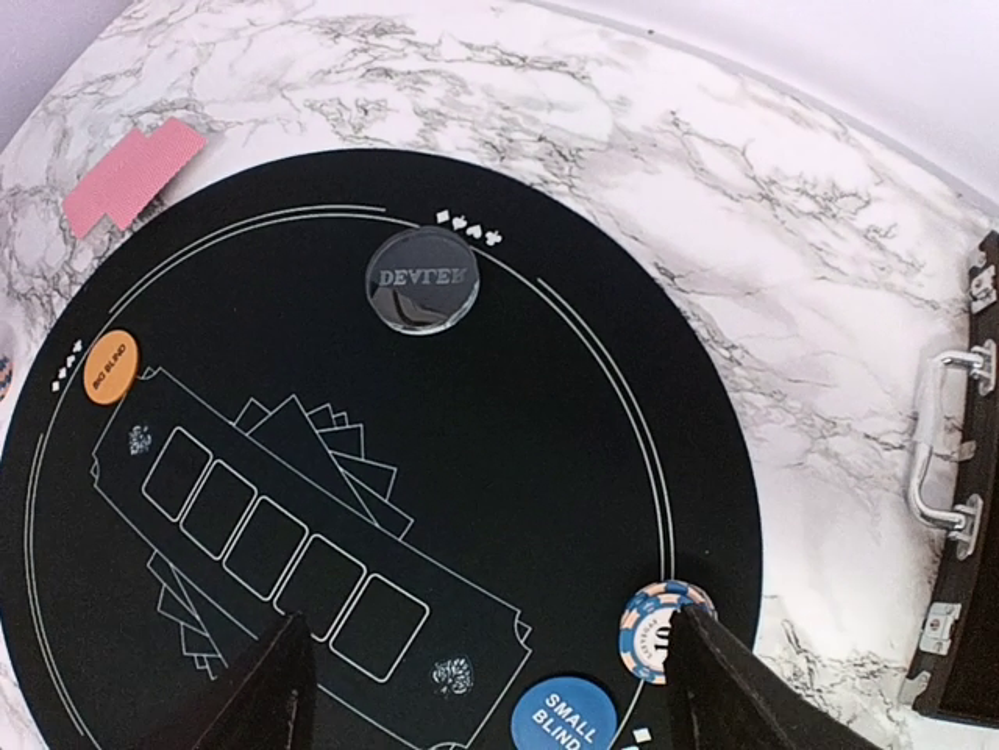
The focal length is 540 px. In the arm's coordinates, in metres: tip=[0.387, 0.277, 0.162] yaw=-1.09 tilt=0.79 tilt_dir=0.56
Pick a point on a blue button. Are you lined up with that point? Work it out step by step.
Blue button: pixel (564, 714)
Spot straight below the gripper: (513, 591)
Gap right in the picture ≈ 0.023 m
Gap up in the picture ≈ -0.060 m
Picture right, in the arm's axes = (cos(yaw), sin(yaw)) = (cos(-1.09), sin(-1.09)) = (0.462, -0.887)
Picture up, in the arm's axes = (-sin(yaw), cos(yaw)) = (0.887, 0.462)
Move = gap right · picture right + gap up · picture up = 0.023 · (0.462, -0.887) + (-0.060) · (0.887, 0.462) = (-0.043, -0.048) m
Target = tip + move = (0.387, 0.277) + (-0.043, -0.048) = (0.344, 0.229) m
Length of the move = √((-0.043)² + (-0.048)²) = 0.064 m
Lined up (within 0.02 m)? 0.064 ≥ 0.02, so no
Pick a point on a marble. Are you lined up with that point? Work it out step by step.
Marble: pixel (806, 249)
Spot straight below the gripper: (513, 591)
Gap right in the picture ≈ 0.180 m
Gap up in the picture ≈ 0.176 m
Picture right, in the arm's axes = (cos(yaw), sin(yaw)) = (cos(-1.09), sin(-1.09)) = (0.462, -0.887)
Picture up, in the arm's axes = (-sin(yaw), cos(yaw)) = (0.887, 0.462)
Move = gap right · picture right + gap up · picture up = 0.180 · (0.462, -0.887) + 0.176 · (0.887, 0.462) = (0.239, -0.078) m
Target = tip + move = (0.387, 0.277) + (0.239, -0.078) = (0.626, 0.199) m
Length of the move = √(0.239² + (-0.078)²) = 0.251 m
Lined up (within 0.02 m)? 0.251 ≥ 0.02, so no
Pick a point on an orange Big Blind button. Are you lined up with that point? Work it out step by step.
Orange Big Blind button: pixel (113, 360)
Spot straight below the gripper: (513, 591)
Gap right in the picture ≈ -0.249 m
Gap up in the picture ≈ 0.121 m
Picture right, in the arm's axes = (cos(yaw), sin(yaw)) = (cos(-1.09), sin(-1.09)) = (0.462, -0.887)
Picture up, in the arm's axes = (-sin(yaw), cos(yaw)) = (0.887, 0.462)
Move = gap right · picture right + gap up · picture up = -0.249 · (0.462, -0.887) + 0.121 · (0.887, 0.462) = (-0.008, 0.277) m
Target = tip + move = (0.387, 0.277) + (-0.008, 0.277) = (0.379, 0.554) m
Length of the move = √((-0.008)² + 0.277²) = 0.277 m
Lined up (within 0.02 m)? 0.277 ≥ 0.02, so no
